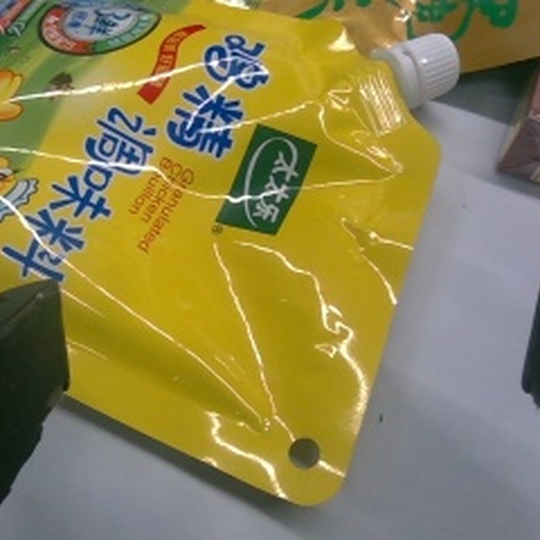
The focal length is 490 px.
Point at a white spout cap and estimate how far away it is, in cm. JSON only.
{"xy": [421, 59], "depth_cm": 15.4}
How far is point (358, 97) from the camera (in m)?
0.149
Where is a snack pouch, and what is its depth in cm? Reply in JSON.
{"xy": [174, 158], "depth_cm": 14.6}
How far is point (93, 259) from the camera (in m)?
0.129
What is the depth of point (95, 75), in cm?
15.4
